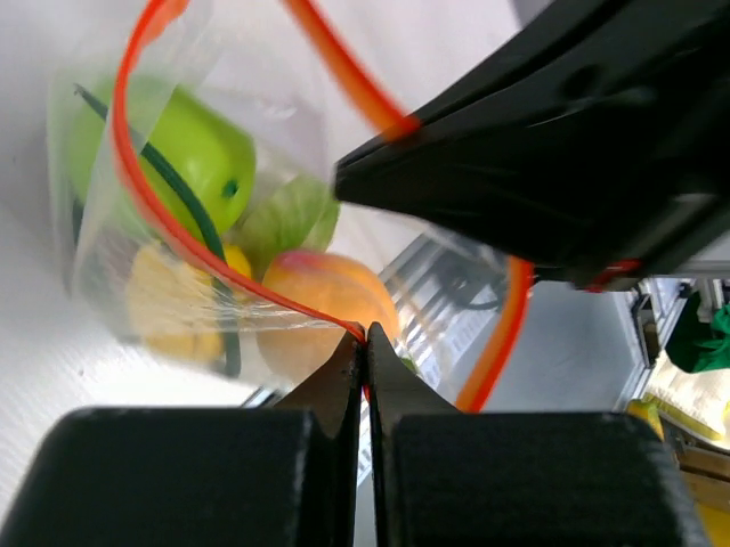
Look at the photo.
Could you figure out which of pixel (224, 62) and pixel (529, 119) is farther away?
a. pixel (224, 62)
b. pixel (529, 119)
a.
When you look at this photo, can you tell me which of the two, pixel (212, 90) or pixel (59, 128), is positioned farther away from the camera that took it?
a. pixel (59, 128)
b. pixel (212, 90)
b.
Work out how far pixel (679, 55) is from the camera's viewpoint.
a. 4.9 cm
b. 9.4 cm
b.
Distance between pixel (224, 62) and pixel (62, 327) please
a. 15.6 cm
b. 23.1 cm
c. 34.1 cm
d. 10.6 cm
b.
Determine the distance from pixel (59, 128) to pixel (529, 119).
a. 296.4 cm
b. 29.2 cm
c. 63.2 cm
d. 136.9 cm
b.
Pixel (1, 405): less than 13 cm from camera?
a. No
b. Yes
a.
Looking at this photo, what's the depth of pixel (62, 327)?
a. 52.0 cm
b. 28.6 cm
b.
